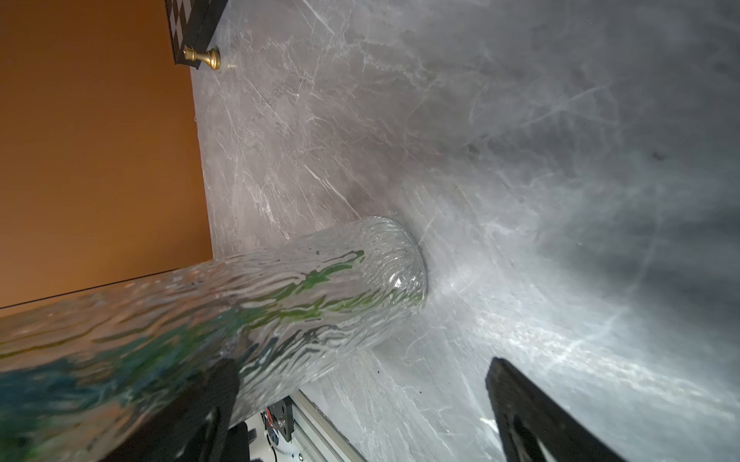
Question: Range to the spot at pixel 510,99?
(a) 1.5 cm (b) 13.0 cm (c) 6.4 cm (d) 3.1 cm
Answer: b

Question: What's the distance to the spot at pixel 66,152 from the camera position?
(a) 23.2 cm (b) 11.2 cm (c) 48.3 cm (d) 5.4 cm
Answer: c

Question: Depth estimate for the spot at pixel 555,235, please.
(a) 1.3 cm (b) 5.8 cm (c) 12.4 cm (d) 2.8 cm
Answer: c

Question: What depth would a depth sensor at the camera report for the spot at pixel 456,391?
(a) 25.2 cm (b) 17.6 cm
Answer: b

